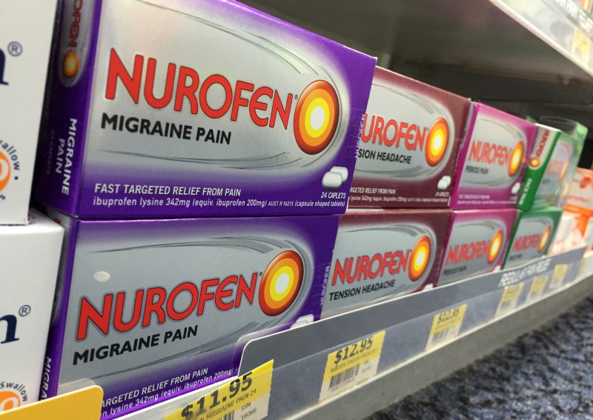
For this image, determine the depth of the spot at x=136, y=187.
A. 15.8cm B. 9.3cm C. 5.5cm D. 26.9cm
D. 26.9cm
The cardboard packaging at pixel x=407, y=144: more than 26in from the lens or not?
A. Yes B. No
B. No
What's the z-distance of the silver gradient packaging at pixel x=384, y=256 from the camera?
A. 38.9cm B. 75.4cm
A. 38.9cm
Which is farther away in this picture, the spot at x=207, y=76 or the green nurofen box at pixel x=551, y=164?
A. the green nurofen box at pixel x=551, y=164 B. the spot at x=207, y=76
A. the green nurofen box at pixel x=551, y=164
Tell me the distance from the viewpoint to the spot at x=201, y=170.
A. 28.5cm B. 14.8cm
A. 28.5cm
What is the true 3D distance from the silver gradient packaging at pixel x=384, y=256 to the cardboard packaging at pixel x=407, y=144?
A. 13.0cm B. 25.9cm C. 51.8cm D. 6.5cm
D. 6.5cm
